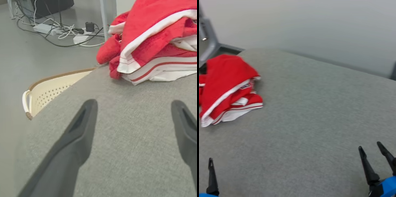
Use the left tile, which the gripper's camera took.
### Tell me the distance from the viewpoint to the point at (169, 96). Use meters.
0.226 m

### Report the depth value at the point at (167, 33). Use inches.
9.1 in

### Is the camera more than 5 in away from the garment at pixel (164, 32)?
yes

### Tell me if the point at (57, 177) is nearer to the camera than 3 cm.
no

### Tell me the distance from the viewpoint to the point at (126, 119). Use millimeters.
216 mm

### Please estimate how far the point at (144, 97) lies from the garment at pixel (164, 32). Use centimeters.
8.8 cm

